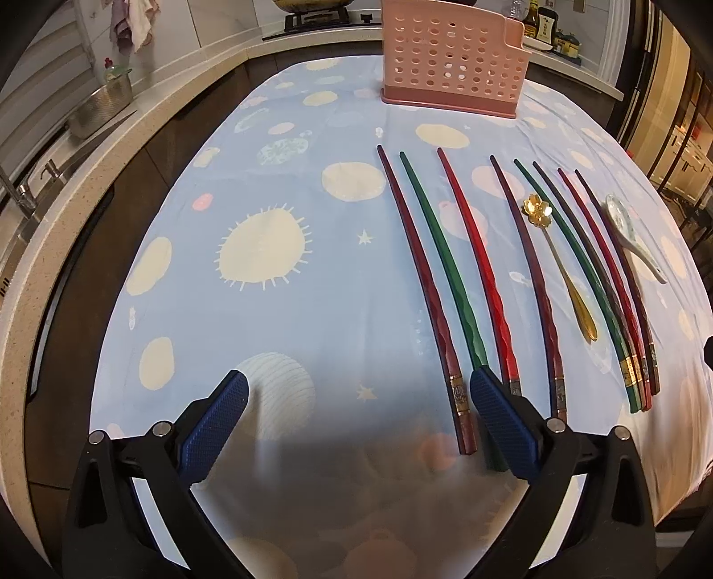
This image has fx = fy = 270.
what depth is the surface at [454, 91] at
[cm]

roughly 25.4 cm

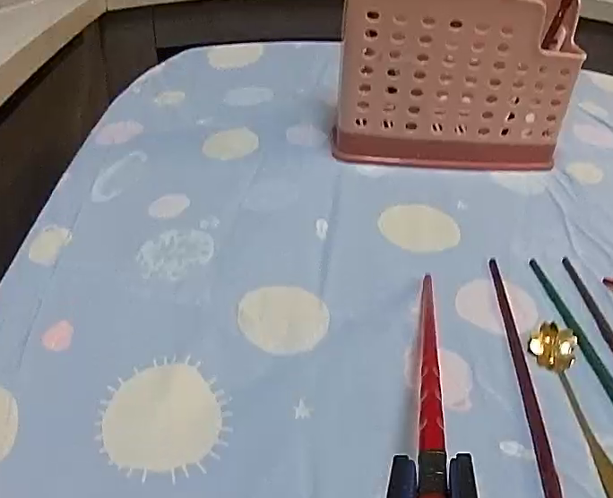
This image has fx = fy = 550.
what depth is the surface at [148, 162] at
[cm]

roughly 43.6 cm

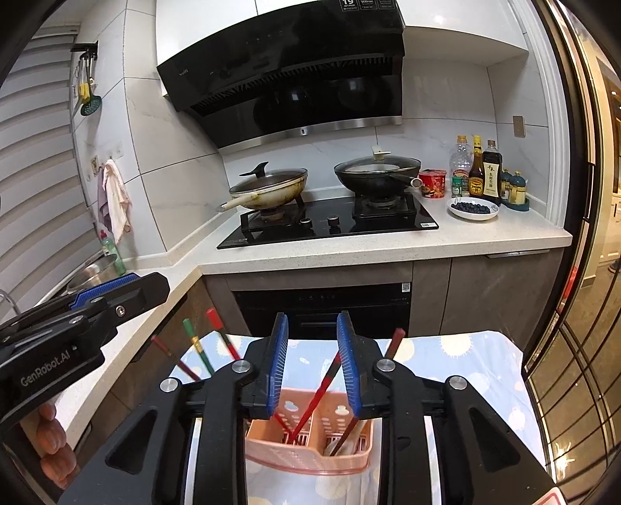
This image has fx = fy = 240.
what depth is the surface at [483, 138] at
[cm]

roughly 85.0 cm

